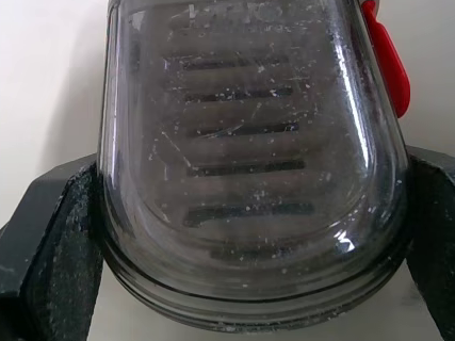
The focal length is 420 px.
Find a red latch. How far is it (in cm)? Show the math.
Location: (391, 65)
Endpoints: (369, 0), (407, 109)
Apparent size = √((407 - 369)² + (109 - 0)²) = 115 px
Actual size ≈ 3.0 cm
Distance from the camera = focal length · actual size / apparent size = 420 · 3.0 / 115 = 11.0 cm
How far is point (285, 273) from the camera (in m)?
0.071
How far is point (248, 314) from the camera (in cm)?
7.3
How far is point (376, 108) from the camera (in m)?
0.085
